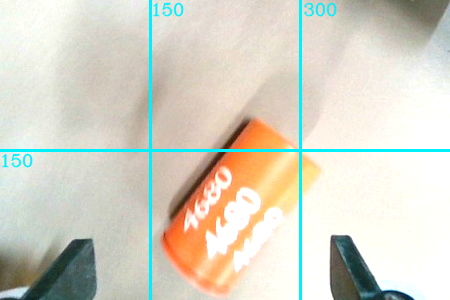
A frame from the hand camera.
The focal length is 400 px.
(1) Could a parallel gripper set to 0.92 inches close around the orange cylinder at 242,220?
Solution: No.
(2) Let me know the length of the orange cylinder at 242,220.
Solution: Roughly 3.1 inches.
